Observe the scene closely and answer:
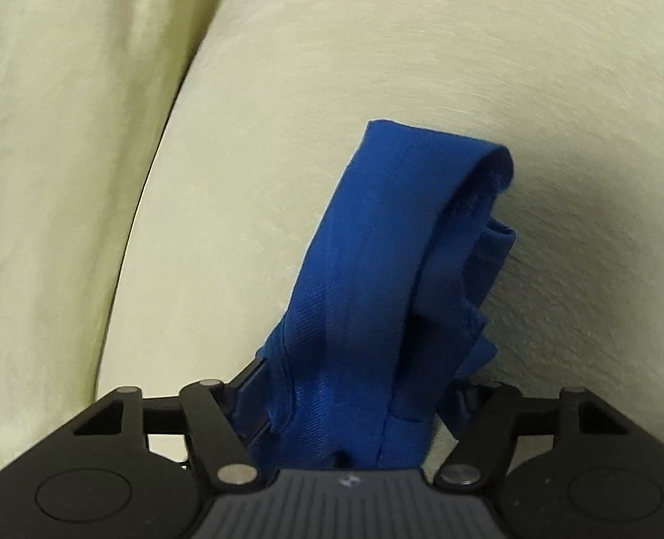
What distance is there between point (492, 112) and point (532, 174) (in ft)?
0.14

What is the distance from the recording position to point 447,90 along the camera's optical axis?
0.637 ft

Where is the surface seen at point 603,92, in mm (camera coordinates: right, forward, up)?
(134, 139, 89)

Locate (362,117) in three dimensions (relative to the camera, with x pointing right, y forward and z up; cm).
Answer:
(1.9, 23.0, 9.7)

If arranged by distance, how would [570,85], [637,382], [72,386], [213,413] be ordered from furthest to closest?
[72,386] > [570,85] > [637,382] > [213,413]

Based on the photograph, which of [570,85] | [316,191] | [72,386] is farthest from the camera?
[72,386]

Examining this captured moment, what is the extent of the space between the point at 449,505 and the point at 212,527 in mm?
36

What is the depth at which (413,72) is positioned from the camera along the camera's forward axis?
8.27 inches

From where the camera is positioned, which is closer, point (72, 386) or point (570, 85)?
point (570, 85)

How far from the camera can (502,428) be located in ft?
0.23

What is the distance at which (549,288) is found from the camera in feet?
0.51

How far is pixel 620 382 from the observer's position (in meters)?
0.13

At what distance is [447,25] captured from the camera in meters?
0.20

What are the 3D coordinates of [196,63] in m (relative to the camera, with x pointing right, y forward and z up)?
(-0.179, 0.423, 0.268)

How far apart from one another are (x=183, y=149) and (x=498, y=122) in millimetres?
355

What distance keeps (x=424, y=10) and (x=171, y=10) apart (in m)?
0.32

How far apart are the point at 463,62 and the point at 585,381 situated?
0.18 metres

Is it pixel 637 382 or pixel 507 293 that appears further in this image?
pixel 507 293

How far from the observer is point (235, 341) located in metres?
0.29

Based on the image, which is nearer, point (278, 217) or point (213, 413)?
point (213, 413)

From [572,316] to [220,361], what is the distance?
0.26 metres

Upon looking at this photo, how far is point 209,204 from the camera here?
0.34 m

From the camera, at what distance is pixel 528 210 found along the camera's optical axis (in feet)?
0.54
